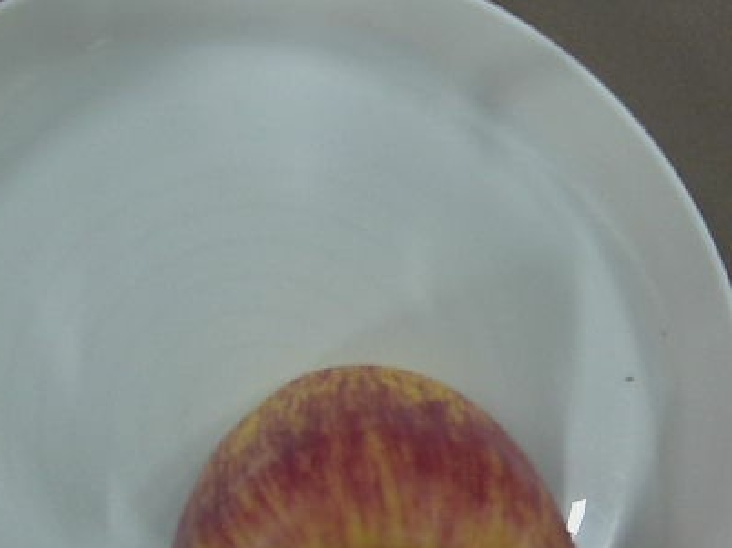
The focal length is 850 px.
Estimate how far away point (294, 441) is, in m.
0.127
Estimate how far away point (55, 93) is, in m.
0.164
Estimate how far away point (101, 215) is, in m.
0.168
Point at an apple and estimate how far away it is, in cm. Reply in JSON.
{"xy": [366, 490], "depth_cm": 12.0}
